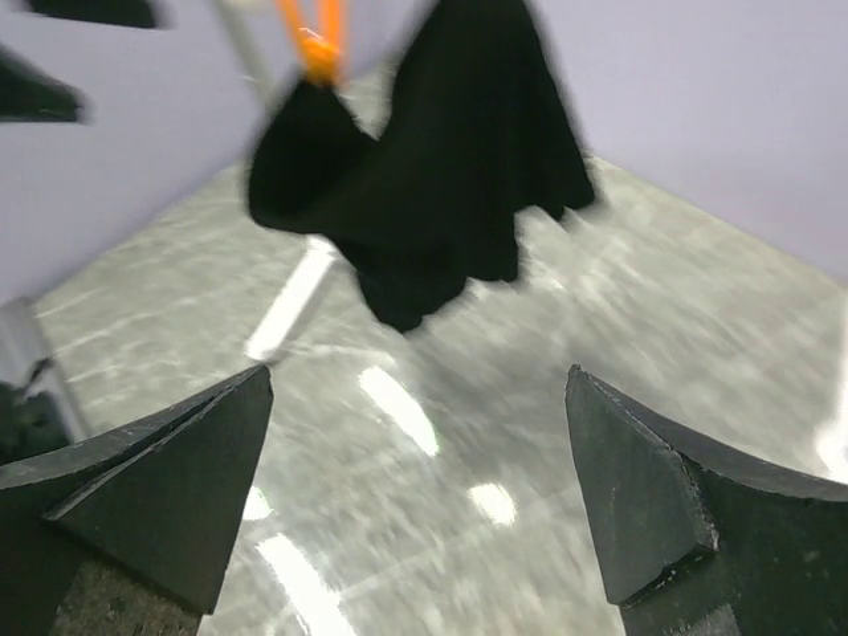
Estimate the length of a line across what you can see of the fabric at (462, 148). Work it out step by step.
Actual span ≈ 15.3 cm
Endpoints: (319, 232), (558, 93)
Span in pixels = sqrt((558 - 319)^2 + (232 - 93)^2) = 276 px
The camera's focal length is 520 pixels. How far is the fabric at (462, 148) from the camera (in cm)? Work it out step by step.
Distance from the camera = focal length * actual span / span in pixels = 520 * 15.3 / 276 = 28.8 cm
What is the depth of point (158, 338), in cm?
66.7
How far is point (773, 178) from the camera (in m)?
0.54
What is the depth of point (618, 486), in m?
0.11
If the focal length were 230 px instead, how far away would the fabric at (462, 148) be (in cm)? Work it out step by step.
Distance from the camera = focal length * actual span / span in pixels = 230 * 15.3 / 276 = 12.8 cm
